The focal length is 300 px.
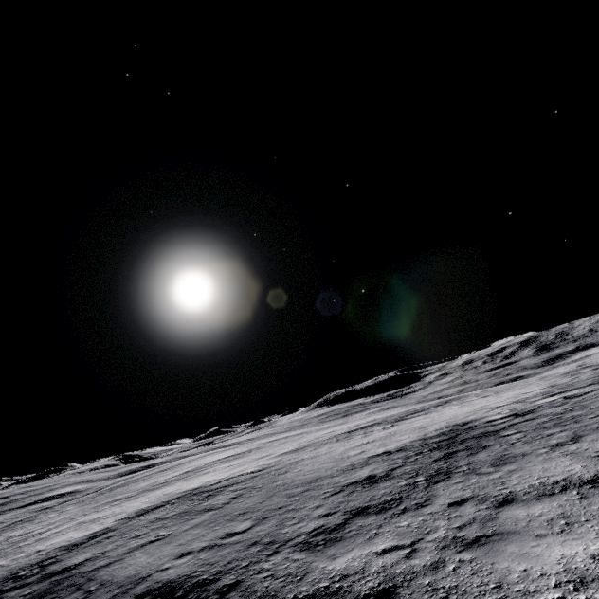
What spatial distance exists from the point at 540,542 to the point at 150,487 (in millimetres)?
38565

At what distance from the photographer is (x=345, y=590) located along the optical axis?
19.5ft

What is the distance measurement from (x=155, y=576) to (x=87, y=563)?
20.2ft

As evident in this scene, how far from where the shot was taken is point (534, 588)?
4599mm

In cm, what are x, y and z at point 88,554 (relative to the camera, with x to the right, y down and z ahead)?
(-977, 1193, 1394)

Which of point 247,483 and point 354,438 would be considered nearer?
point 247,483

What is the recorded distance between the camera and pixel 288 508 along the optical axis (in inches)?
463

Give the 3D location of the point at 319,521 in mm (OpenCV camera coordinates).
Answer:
(653, 7160, 9608)

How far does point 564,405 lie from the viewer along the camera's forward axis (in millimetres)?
14383

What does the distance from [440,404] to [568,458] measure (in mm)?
25847

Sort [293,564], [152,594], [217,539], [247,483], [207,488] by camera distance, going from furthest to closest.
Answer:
[207,488] → [247,483] → [217,539] → [152,594] → [293,564]

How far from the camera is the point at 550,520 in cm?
604

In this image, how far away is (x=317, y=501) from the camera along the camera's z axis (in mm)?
11461

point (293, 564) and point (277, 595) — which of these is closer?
point (277, 595)

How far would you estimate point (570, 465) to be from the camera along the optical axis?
8024 millimetres

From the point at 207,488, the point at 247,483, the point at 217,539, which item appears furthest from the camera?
the point at 207,488

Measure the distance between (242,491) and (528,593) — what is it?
603 inches

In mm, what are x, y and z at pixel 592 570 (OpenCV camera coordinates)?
(4467, 4151, 4574)

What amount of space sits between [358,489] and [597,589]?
8077 mm

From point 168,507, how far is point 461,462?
1743 cm

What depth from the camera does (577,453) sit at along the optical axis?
863cm

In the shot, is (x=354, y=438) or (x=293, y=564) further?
(x=354, y=438)

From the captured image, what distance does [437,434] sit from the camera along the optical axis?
635 inches
